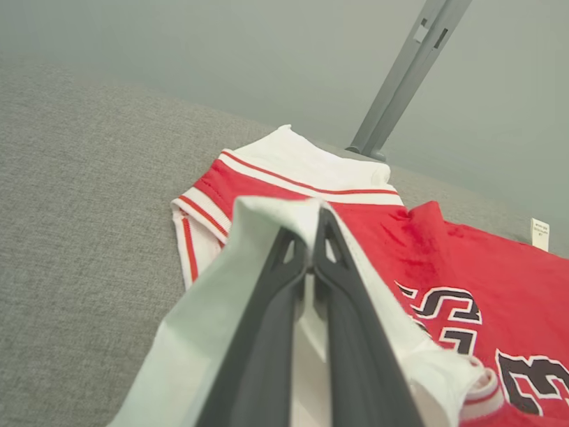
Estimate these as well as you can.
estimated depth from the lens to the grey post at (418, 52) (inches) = 21.7
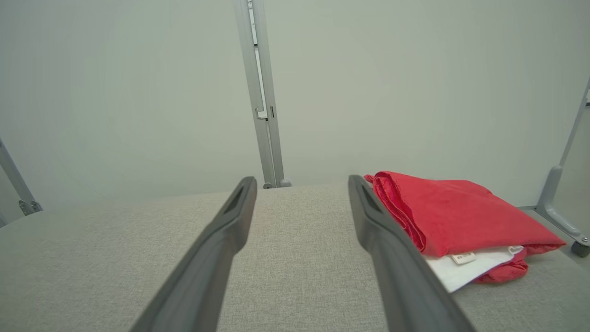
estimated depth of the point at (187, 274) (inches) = 2.5
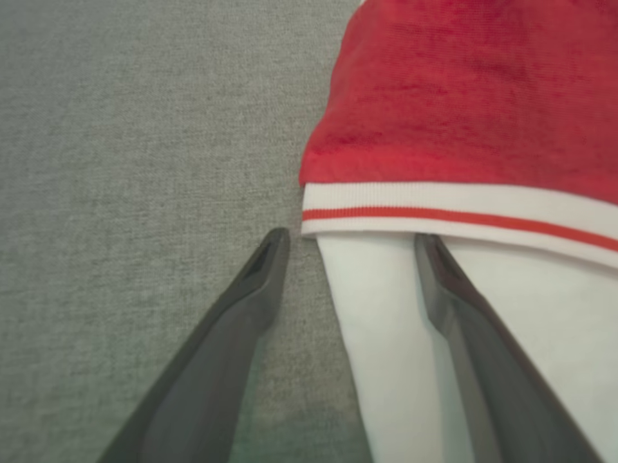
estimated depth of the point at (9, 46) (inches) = 6.1
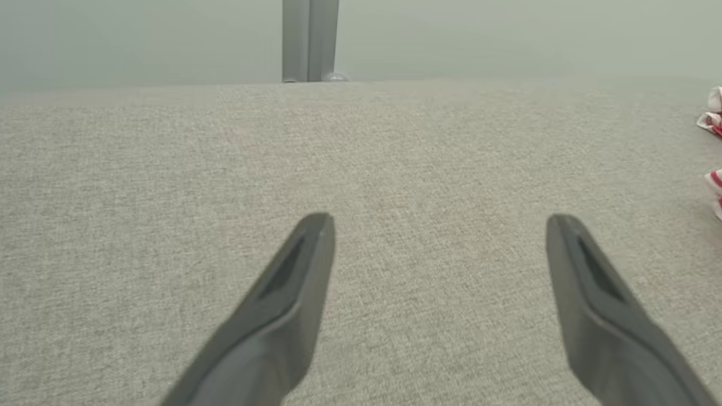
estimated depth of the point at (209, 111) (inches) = 12.9
